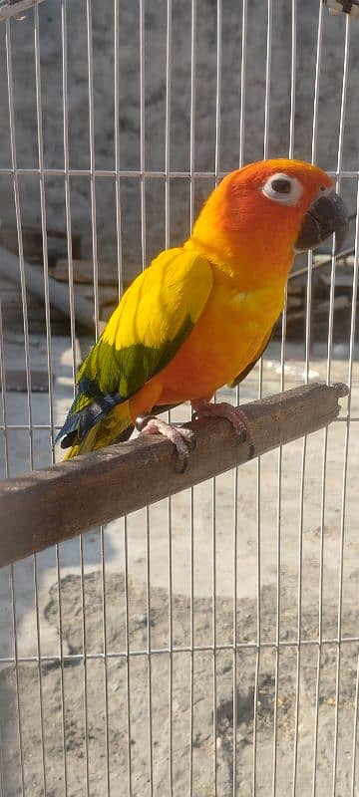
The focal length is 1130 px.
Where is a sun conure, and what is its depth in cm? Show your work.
Position in the image: (202, 308)
Endpoints: (74, 454), (316, 167)
Apparent span = sqrt((316 - 74)^2 + (454 - 167)^2) = 375 px
Actual span ≈ 18.5 cm
Depth = focal length * actual span / apparent span = 1130 * 18.5 / 375 = 55.7 cm
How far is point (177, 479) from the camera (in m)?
0.51
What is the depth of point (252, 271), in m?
0.55
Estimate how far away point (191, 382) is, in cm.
57.0
